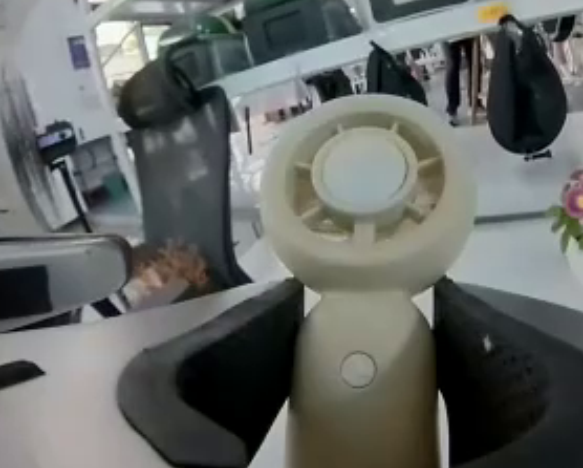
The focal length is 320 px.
Question: Where in the image do you see the cream hand-held fan, and how far from the camera (in cm)? Don't guess: give unknown if it isn't shown.
Answer: [359, 309], 9.4 centimetres

Question: i need the depth for the surface at [246, 91]
I need it in cm. Digits only.
Answer: 77.2

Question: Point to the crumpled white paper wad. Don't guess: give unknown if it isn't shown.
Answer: unknown

Question: Estimate depth: the surface at [288, 261]. I need it in cm. Digits only.
Answer: 10.2

